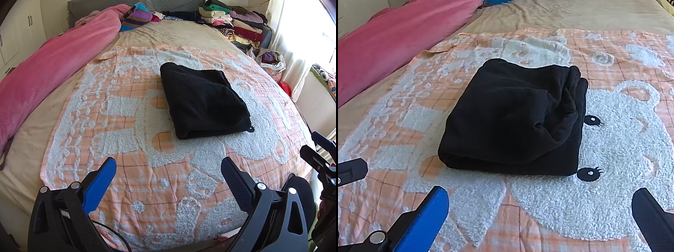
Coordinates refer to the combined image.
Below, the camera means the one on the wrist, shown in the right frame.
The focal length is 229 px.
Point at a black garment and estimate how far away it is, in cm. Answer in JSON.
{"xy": [515, 120], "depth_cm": 28.5}
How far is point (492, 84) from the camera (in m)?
0.366
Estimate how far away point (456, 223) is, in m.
0.258
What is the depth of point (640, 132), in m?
0.346
